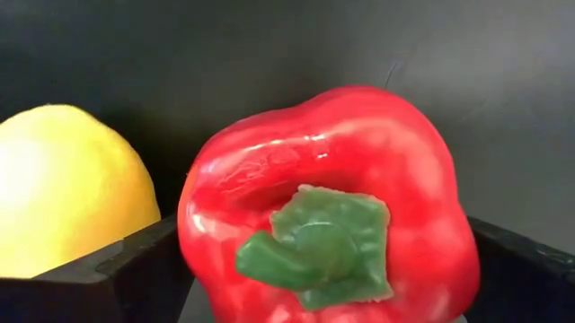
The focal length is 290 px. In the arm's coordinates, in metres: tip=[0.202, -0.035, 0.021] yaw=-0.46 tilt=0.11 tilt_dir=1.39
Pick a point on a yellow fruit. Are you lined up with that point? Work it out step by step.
Yellow fruit: pixel (62, 183)
Where the gripper would land: (316, 216)
Offset right in the picture ≈ -0.080 m
Offset up in the picture ≈ 0.018 m
Picture right, in the arm's axes = (cos(yaw), sin(yaw)) = (cos(-0.46), sin(-0.46)) = (0.896, -0.444)
Picture up, in the arm's axes = (-sin(yaw), cos(yaw)) = (0.444, 0.896)
Move = offset right × picture right + offset up × picture up = -0.080 × (0.896, -0.444) + 0.018 × (0.444, 0.896) = (-0.064, 0.052) m
New position = tip + move = (0.202, -0.035) + (-0.064, 0.052) = (0.138, 0.017) m
Distance to move = √((-0.064)² + 0.052²) = 0.082 m
Lined up (within 0.02 m)? 0.082 ≥ 0.02, so no
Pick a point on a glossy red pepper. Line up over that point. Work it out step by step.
Glossy red pepper: pixel (328, 211)
Where the gripper would land: (316, 216)
Offset right in the picture ≈ 0.000 m
Offset up in the picture ≈ 0.019 m
Picture right, in the arm's axes = (cos(yaw), sin(yaw)) = (cos(-0.46), sin(-0.46)) = (0.896, -0.444)
Picture up, in the arm's axes = (-sin(yaw), cos(yaw)) = (0.444, 0.896)
Move = offset right × picture right + offset up × picture up = 0.000 × (0.896, -0.444) + 0.019 × (0.444, 0.896) = (0.008, 0.017) m
New position = tip + move = (0.202, -0.035) + (0.008, 0.017) = (0.210, -0.018) m
Distance to move = √(0.008² + 0.017²) = 0.019 m
Lined up before the move (within 0.02 m)? 0.019 < 0.02, so yes
